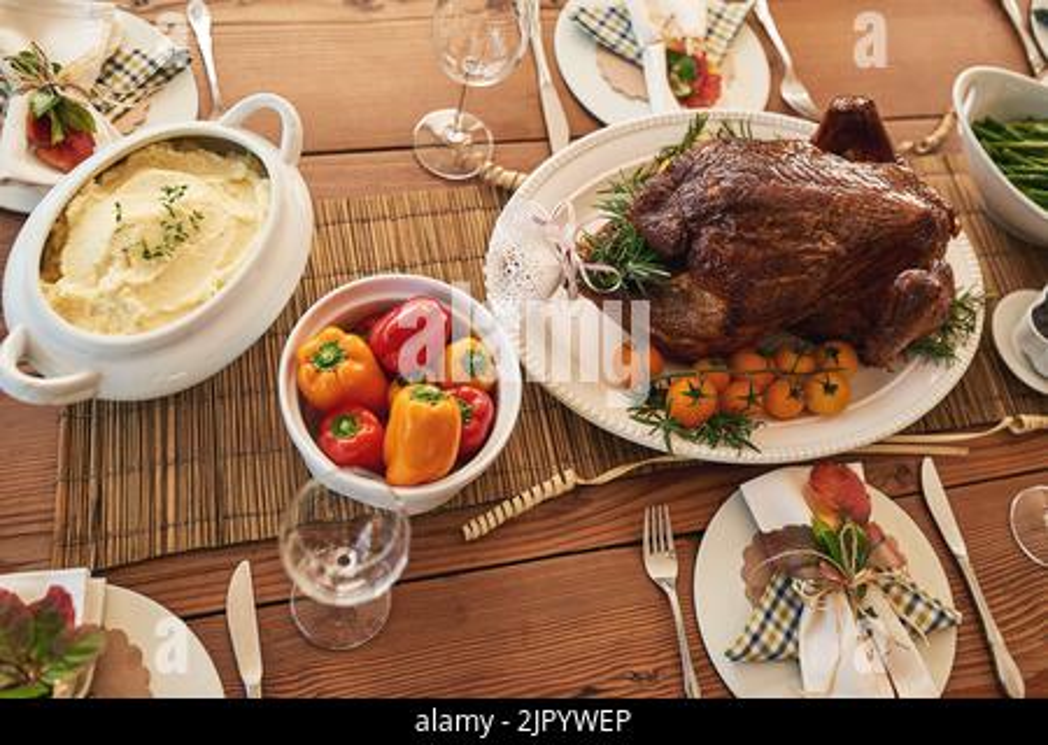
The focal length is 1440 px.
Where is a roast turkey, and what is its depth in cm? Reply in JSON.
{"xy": [797, 243], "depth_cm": 123.6}
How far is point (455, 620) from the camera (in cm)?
117.4
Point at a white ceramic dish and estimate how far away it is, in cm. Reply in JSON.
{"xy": [609, 401], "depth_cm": 125.8}
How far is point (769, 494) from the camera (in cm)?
122.9
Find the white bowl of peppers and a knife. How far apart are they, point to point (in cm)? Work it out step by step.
White bowl of peppers: pixel (399, 389), depth ≈ 118.2 cm
Knife: pixel (969, 578), depth ≈ 123.7 cm
Offset across the image ≈ 51.1 cm
Depth offset = 123.7 − 118.2 = 5.5 cm
Total distance = √(offset across the image² + depth offset²) = √(51.1² + 5.5²) = 51.4 cm
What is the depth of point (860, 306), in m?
1.284
